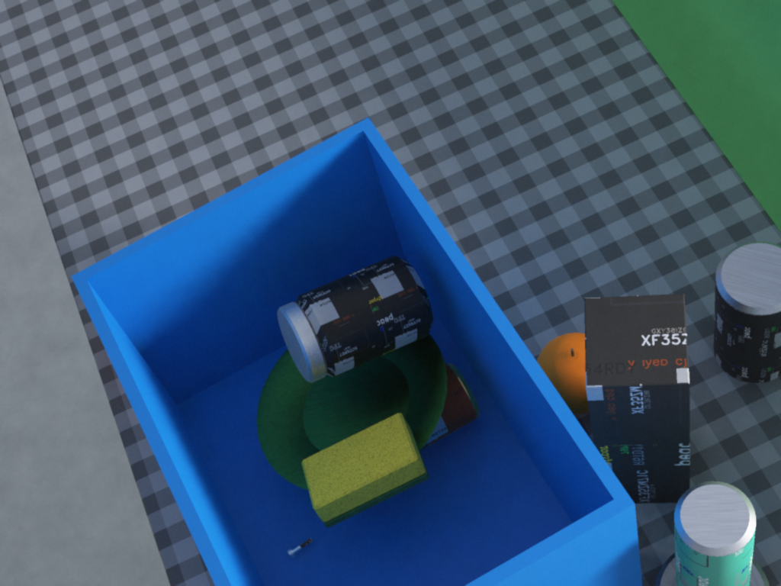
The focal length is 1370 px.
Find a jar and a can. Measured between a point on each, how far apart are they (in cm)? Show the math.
Jar: pixel (355, 319), depth: about 105.5 cm
Can: pixel (714, 536), depth: about 90.2 cm
Offset in the image plane: about 27.8 cm
Depth offset = 105.5 - 90.2 = 15.3 cm
Straight-line distance = sqrt(offset in the image plane^2 + depth offset^2) = sqrt(27.8^2 + 15.3^2) = 31.7 cm
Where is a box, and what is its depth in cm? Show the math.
Pixel: (640, 392)
Opposite edges: (588, 401), (689, 397)
Size in pixels = sqrt((689 - 588)^2 + (401 - 397)^2) = 101 px
Real size: about 6.9 cm
Depth = focal length * real size / size in pixels = 1370 * 6.9 / 101 = 93.6 cm
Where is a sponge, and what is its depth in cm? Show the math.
Pixel: (364, 470)
Opposite edges: (310, 496), (416, 444)
Size in pixels = sqrt((416 - 310)^2 + (496 - 444)^2) = 118 px
Real size: about 9.0 cm
Depth = focal length * real size / size in pixels = 1370 * 9.0 / 118 = 104.5 cm
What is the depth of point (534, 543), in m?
1.097
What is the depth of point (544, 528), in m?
1.102
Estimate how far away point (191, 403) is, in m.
1.223
